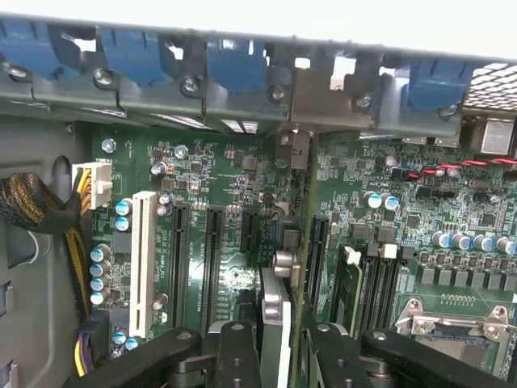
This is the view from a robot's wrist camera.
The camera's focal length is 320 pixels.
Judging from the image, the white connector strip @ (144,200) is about 3.4 in long.
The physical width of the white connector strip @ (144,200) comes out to 0.5 in.
